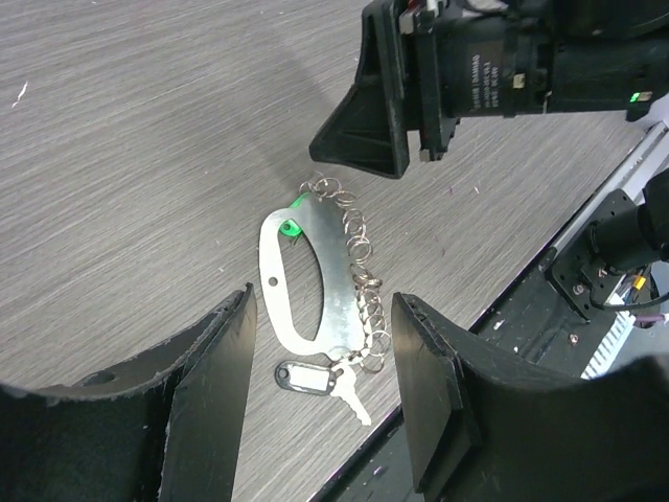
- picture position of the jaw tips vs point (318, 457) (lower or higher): Higher.
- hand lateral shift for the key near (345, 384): 12 millimeters right.
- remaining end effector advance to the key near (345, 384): 46 millimeters.
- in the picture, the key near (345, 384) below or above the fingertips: Below.
